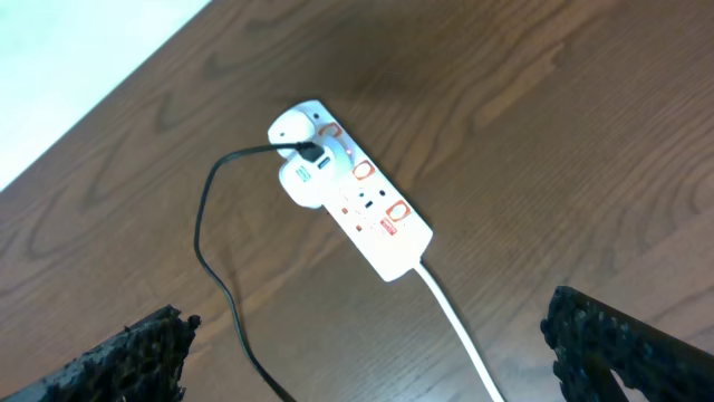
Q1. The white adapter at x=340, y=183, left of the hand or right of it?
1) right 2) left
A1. 2

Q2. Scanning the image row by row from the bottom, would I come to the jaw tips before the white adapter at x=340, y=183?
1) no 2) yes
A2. 2

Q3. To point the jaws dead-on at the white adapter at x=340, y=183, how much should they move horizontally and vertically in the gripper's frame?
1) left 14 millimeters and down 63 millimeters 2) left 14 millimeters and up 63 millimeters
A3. 1

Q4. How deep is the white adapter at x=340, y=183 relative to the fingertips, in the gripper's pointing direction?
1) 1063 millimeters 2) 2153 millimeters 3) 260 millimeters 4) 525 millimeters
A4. 3

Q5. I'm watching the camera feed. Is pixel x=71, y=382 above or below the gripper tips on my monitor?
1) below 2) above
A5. 1

